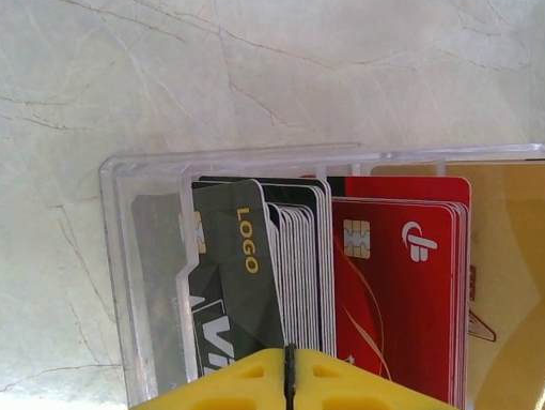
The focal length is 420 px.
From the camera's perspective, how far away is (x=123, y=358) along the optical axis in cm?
14.2

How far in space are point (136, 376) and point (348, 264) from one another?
83 millimetres

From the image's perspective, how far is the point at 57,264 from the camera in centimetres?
13.1

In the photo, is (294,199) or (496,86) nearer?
(294,199)

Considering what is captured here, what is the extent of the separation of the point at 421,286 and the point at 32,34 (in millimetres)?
129

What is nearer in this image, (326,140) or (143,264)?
(143,264)

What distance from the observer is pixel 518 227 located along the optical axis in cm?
11.1

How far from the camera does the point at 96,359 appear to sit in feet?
0.45

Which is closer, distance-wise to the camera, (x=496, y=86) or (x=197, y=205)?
(x=197, y=205)

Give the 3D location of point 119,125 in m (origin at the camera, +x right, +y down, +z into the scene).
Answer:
(-0.048, -0.025, 0.133)

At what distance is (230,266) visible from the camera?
99mm

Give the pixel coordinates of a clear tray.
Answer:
[117, 277]

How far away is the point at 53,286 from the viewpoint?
13.1 cm

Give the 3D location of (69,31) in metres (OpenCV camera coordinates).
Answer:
(-0.060, -0.051, 0.125)

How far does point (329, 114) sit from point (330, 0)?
41 millimetres

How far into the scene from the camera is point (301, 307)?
98mm

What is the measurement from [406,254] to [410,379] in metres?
0.04

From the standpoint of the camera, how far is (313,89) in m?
0.16
